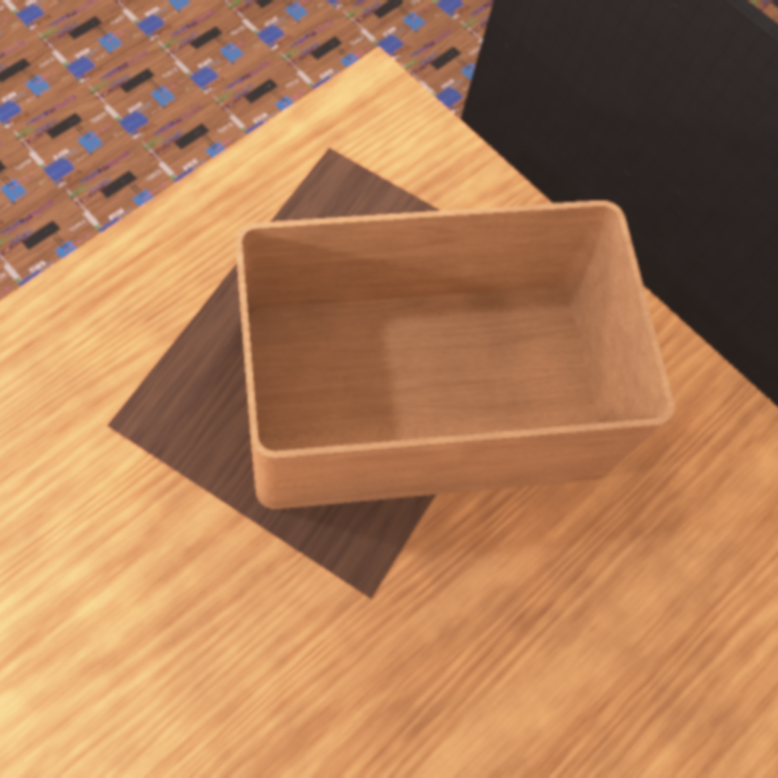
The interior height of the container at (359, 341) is 15.6 cm.
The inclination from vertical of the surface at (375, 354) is 90°.
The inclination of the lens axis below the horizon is 67°.
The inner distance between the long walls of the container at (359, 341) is 21.1 cm.
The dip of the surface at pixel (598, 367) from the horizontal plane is 90°.
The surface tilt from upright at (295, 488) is 0°.
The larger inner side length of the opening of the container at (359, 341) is 34.8 cm.
